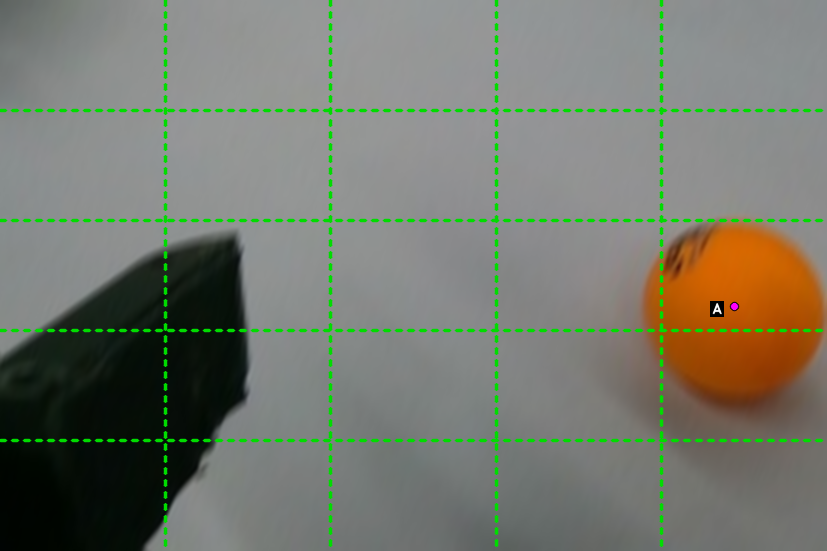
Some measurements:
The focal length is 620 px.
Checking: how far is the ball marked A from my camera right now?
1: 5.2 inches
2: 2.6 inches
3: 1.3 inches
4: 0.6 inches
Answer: 1
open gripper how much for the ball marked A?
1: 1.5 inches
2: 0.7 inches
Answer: 1
